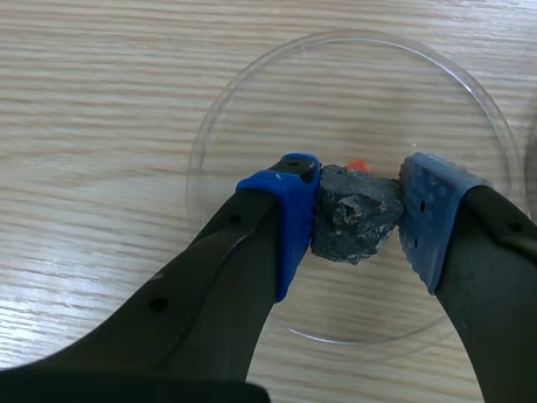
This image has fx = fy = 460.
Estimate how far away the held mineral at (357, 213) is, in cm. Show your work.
Real span ≈ 2.7 cm
Endpoints: (349, 261), (365, 172)
Span in the image = √((365 - 349)² + (261 - 172)²) = 90 px
Distance from the camera = focal length × real span / span in the image = 460 × 2.7 / 90 = 13.8 cm
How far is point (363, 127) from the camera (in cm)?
13.7
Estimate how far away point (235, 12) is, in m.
0.14
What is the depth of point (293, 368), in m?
0.15
